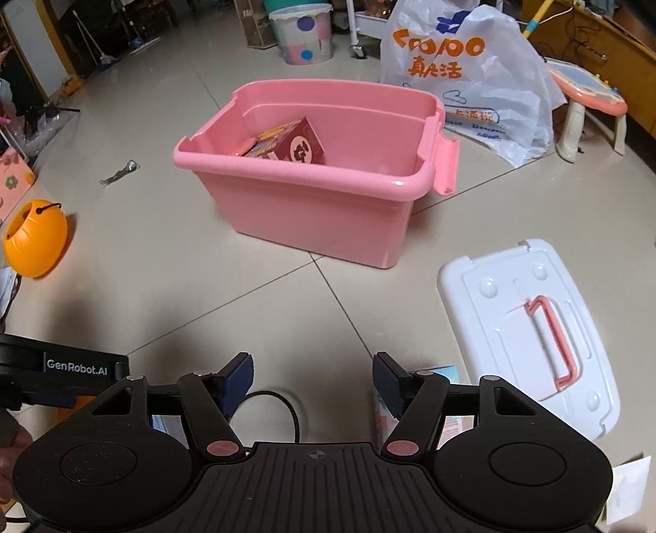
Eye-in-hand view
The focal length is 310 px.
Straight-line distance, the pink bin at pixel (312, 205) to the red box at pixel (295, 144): 118 mm.
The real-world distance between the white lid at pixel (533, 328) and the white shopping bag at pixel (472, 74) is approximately 431 mm.
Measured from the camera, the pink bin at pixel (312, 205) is 291 mm away.
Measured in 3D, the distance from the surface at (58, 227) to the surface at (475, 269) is 741 mm.
